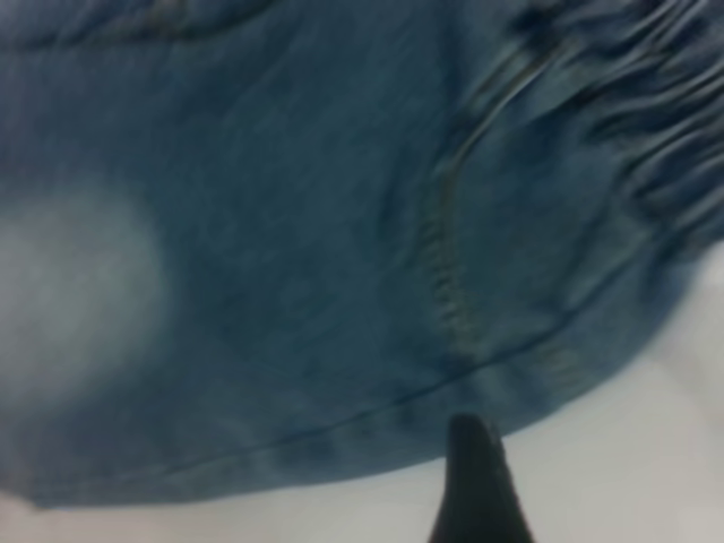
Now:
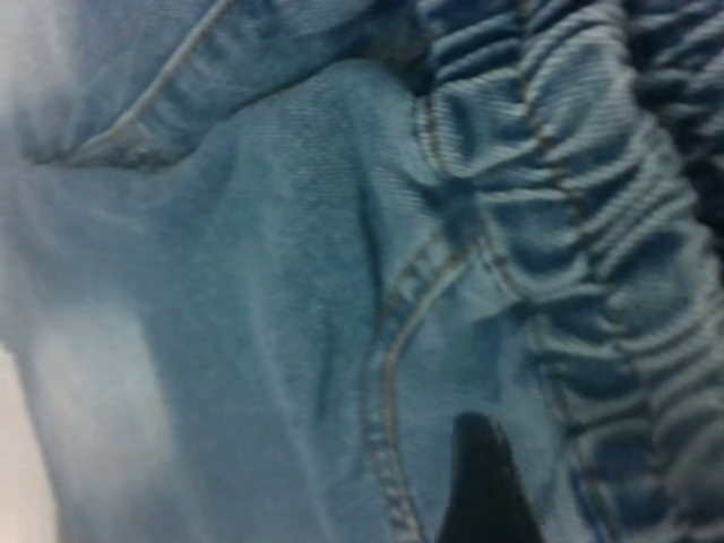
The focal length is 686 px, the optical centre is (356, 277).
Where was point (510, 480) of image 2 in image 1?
on the gripper
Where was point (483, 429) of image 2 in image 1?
on the gripper
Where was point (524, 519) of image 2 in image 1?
on the gripper
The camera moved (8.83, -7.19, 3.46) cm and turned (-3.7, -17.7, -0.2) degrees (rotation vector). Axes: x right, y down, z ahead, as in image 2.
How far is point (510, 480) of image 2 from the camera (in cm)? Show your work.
Match in image 1: it moves with the camera, so can't triangulate
Depth ≈ 10.0 cm
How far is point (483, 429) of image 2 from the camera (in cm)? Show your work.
Match in image 1: it moves with the camera, so can't triangulate
Depth ≈ 11.6 cm
